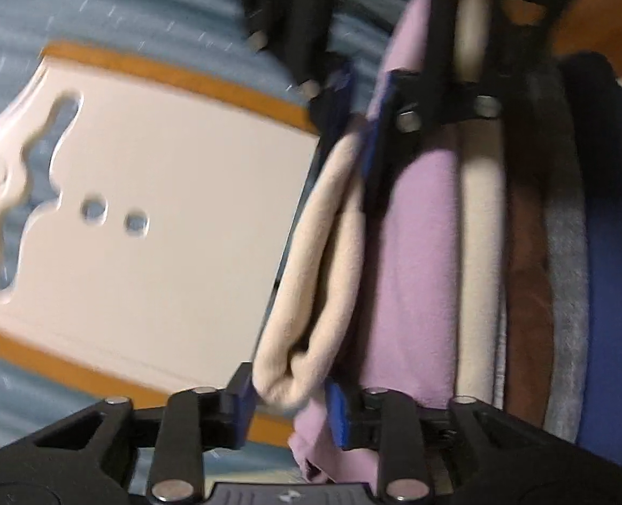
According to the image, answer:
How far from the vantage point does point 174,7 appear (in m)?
1.34

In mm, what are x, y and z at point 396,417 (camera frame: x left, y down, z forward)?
(-20, 37, 85)

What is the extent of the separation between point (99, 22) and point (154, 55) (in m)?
0.29

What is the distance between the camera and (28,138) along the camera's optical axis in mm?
393

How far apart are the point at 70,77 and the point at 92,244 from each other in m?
0.25

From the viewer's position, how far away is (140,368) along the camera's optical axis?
13.66 inches

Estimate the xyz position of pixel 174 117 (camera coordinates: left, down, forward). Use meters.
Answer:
(0.167, -0.171, 0.460)

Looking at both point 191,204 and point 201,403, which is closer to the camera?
point 201,403

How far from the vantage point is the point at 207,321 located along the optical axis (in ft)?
1.26

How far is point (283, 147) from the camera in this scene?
1.622 feet

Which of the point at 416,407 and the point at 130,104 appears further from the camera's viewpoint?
the point at 130,104

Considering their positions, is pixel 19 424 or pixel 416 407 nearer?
pixel 416 407

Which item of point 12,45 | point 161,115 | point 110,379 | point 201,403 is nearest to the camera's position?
point 201,403

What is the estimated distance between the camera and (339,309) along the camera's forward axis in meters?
0.13

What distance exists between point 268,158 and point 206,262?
0.16 m

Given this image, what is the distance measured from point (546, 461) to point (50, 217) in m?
0.45

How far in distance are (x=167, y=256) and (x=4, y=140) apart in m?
0.28

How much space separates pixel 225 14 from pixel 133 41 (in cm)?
41.6

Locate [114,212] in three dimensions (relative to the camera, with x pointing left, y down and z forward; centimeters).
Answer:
(21.1, -4.6, 39.4)

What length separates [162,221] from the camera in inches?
16.14

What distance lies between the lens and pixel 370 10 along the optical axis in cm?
169.9

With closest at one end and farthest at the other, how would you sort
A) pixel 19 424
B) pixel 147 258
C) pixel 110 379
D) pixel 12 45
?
1. pixel 110 379
2. pixel 147 258
3. pixel 19 424
4. pixel 12 45

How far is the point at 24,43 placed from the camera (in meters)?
1.03
